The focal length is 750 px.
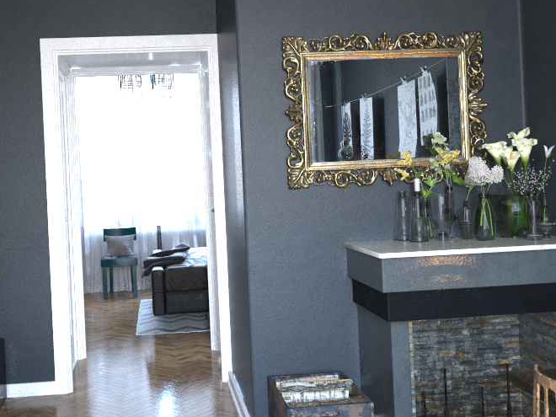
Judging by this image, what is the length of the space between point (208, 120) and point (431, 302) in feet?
9.59

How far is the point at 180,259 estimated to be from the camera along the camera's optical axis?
22.6ft

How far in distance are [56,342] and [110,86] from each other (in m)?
5.12

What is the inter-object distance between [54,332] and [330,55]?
248 cm

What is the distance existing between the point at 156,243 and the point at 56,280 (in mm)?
4657

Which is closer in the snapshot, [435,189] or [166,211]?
[435,189]

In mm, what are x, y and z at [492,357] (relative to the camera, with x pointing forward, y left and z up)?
(3964, -1098, -765)

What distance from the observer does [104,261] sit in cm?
862

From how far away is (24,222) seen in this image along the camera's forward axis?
4.69m

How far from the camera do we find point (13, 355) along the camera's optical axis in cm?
471

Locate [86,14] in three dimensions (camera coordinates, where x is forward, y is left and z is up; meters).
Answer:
(4.71, 1.24, 1.25)

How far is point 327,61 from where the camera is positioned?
3.80 metres

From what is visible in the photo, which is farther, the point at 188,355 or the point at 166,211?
the point at 166,211

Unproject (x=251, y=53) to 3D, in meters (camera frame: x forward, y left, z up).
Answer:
(3.76, 0.13, 0.78)

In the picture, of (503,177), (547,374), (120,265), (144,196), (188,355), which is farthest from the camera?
(144,196)

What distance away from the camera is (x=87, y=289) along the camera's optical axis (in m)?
9.22

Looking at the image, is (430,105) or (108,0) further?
(108,0)

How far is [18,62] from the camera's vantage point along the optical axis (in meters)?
4.66

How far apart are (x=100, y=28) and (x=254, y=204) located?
181 centimetres

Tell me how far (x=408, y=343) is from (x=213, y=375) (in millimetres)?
2085

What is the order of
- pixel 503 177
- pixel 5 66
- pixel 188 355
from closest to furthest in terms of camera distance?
1. pixel 503 177
2. pixel 5 66
3. pixel 188 355

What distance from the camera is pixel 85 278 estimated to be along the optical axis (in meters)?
9.20

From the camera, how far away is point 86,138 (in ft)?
29.9
